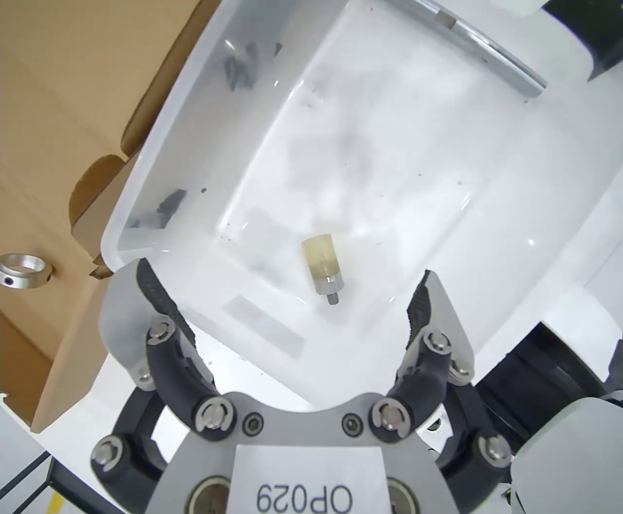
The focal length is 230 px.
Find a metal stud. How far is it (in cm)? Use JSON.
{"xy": [320, 266], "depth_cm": 18.4}
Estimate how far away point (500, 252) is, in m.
0.191
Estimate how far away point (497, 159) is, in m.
0.177
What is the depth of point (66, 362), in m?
0.184
